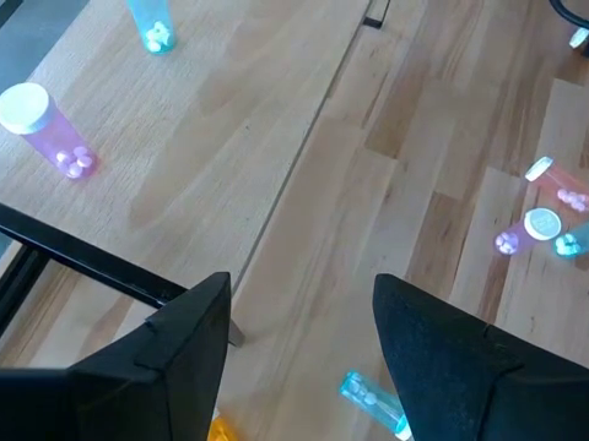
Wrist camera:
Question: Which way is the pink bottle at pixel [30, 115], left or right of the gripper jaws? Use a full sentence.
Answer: To line up with the pink bottle at pixel [30, 115], the gripper must shift left.

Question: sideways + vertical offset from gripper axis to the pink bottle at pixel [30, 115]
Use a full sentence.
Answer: Move the gripper 128 millimeters to the left and 40 millimeters up.

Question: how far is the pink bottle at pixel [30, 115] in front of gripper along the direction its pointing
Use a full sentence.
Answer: Along the tool axis, the pink bottle at pixel [30, 115] sits beyond the tool tip by 99 millimeters.

